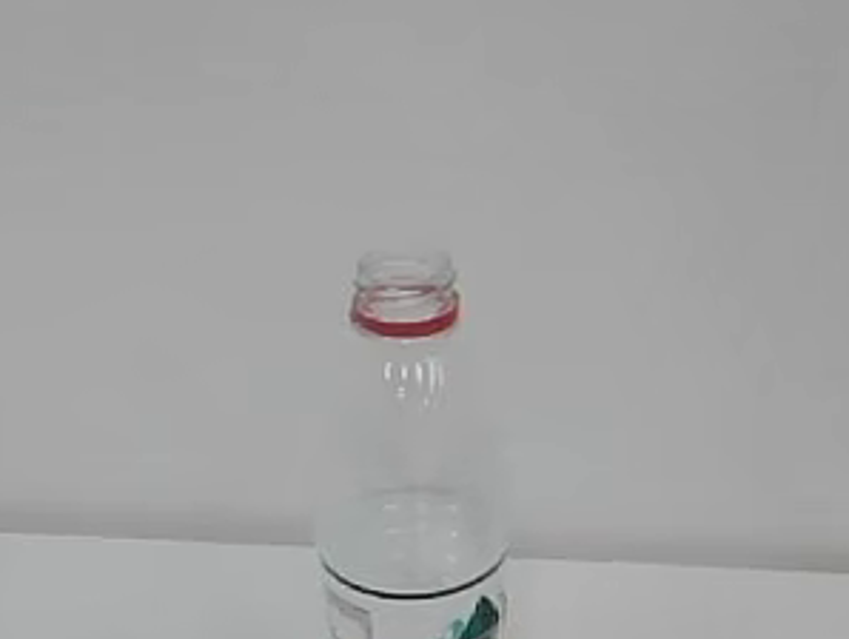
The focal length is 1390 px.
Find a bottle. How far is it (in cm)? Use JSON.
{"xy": [414, 520], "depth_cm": 42.5}
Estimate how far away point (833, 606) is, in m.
0.629
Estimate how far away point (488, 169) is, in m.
0.573
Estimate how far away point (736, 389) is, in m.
0.616
